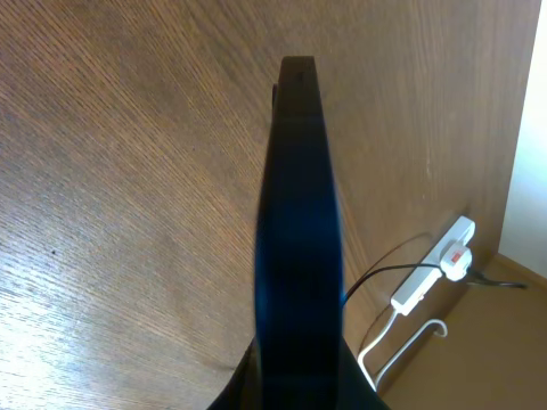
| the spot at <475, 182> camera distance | 611 millimetres. |
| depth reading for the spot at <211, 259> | 307 millimetres. |
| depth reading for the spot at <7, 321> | 228 millimetres. |
